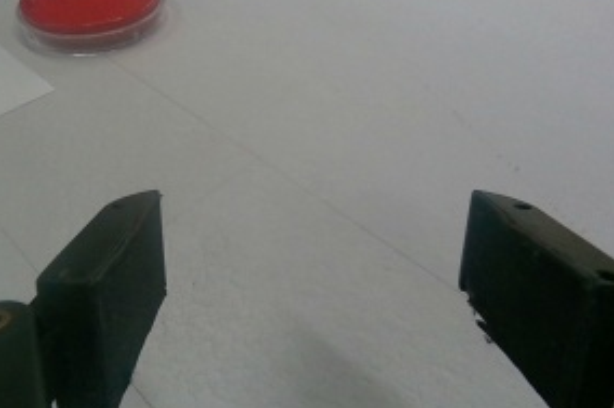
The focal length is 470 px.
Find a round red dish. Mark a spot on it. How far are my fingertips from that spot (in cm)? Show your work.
Where the fingertips would meet: pixel (308, 231), depth ≈ 11.2 cm
Round red dish: pixel (89, 7), depth ≈ 25.2 cm
Ahead = object depth - fingertip depth = 25.2 - 11.2 = 14.0 cm
Right of the fingertips ≈ -10.7 cm
Down from the fingertips ≈ -11.1 cm
Straight-line distance = √(ahead² + right² + down²) = √(14.0² + (-10.7)² + (-11.1)²) = 20.8 cm
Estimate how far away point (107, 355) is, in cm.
7.1
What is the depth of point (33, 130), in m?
0.20
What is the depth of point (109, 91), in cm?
22.5
